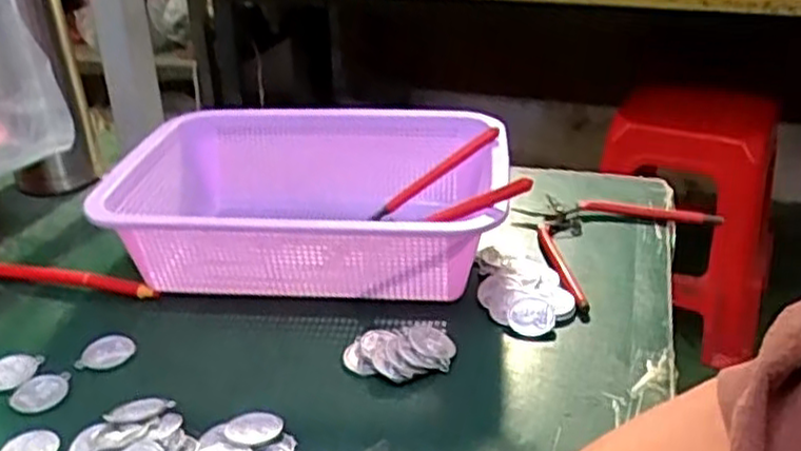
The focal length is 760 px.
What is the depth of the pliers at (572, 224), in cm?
57.0
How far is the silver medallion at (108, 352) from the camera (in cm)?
46.5
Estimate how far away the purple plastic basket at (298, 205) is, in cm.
54.9
